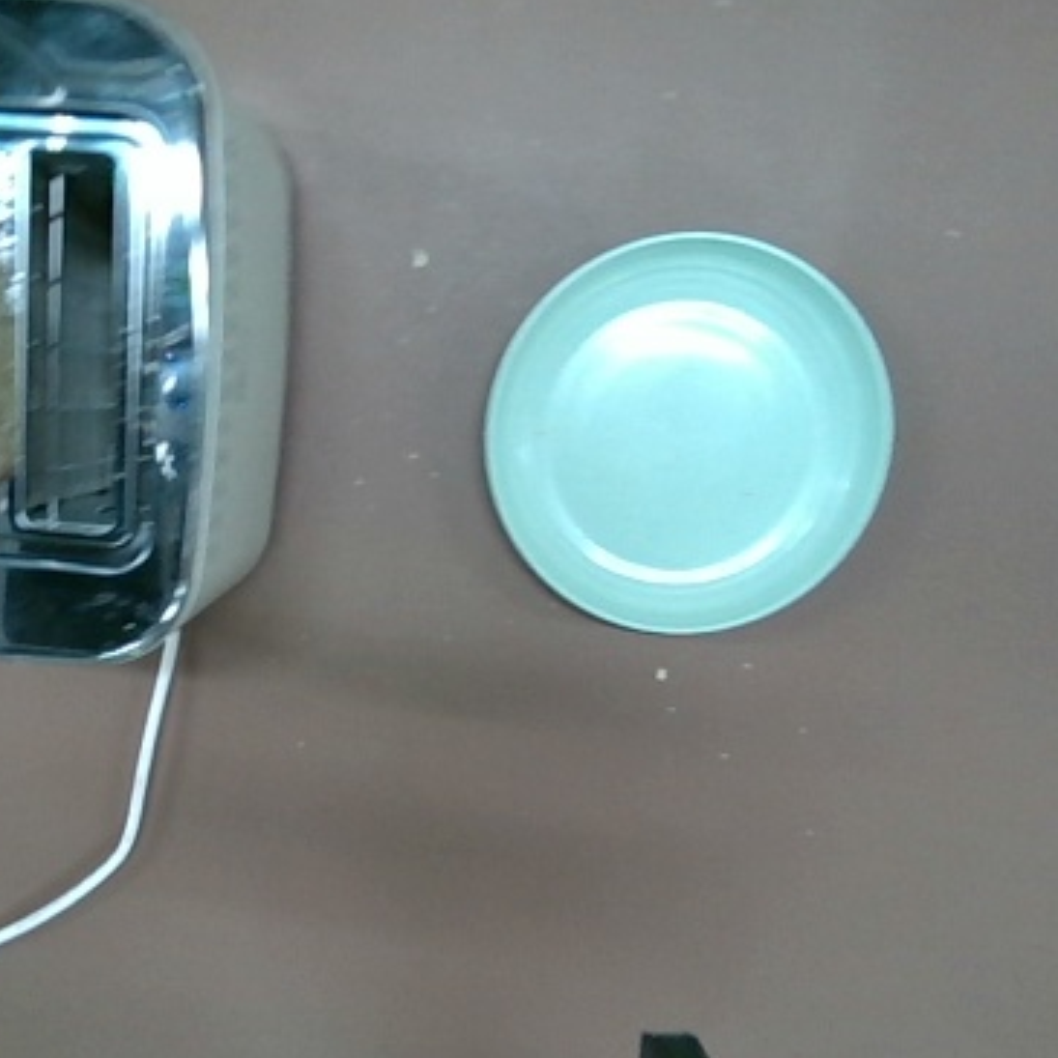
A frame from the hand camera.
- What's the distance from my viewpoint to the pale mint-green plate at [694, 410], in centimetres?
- 57 centimetres or so.
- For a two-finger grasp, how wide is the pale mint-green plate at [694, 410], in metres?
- About 0.20 metres.
